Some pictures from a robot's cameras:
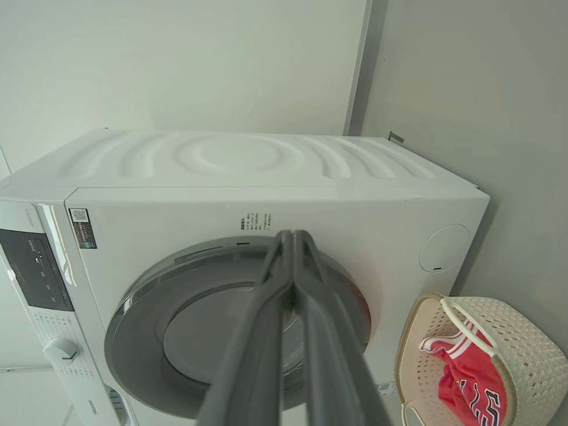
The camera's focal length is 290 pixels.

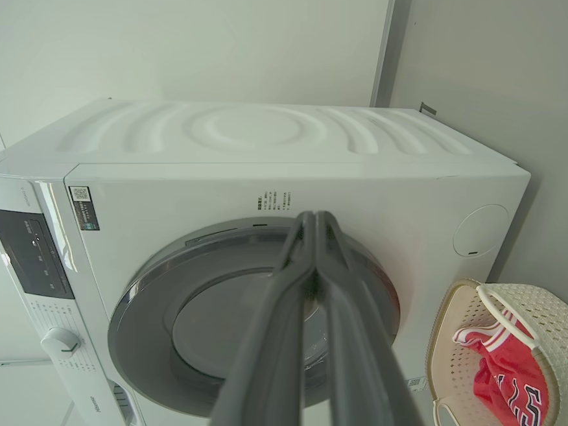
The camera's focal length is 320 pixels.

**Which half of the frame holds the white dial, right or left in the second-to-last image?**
left

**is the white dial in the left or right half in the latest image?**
left

